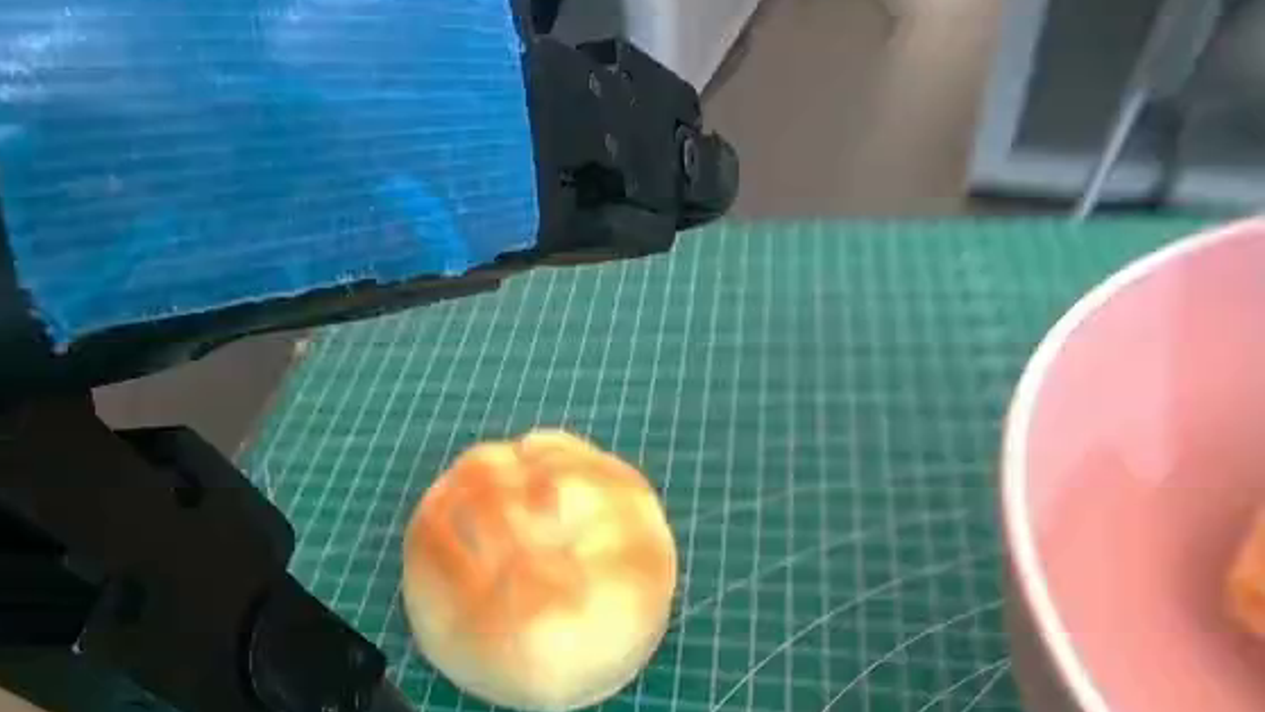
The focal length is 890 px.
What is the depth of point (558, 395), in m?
0.329
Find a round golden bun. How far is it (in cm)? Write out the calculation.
Pixel: (540, 568)
Edges: (402, 572), (676, 572)
Apparent span = 676 - 402 = 274 px
True span ≈ 7.2 cm
Distance from the camera = focal length × true span / apparent span = 890 × 7.2 / 274 = 23.4 cm
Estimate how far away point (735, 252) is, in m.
0.374
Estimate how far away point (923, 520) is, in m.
0.267
